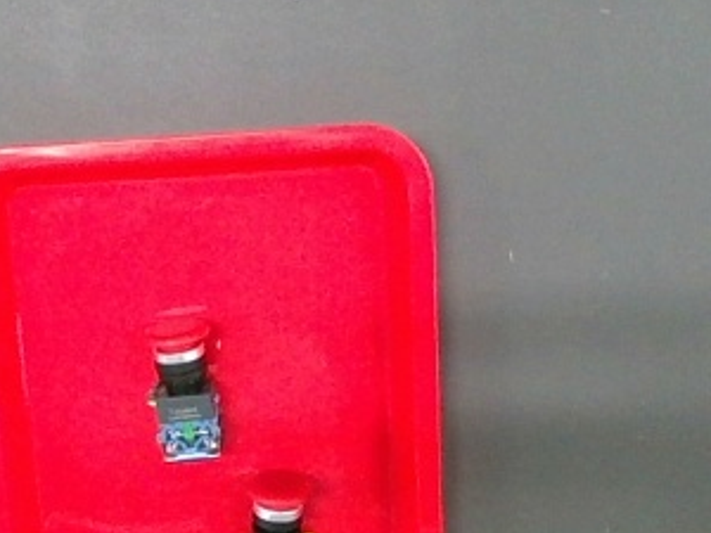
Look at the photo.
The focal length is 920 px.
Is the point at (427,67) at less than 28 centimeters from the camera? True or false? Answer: false
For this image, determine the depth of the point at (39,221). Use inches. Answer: 20.3 inches
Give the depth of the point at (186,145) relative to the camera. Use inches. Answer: 19.7 inches
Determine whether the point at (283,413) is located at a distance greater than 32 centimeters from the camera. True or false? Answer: true
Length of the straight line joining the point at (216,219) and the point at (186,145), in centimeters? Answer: 4.8 centimeters
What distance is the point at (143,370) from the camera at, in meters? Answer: 0.537 meters
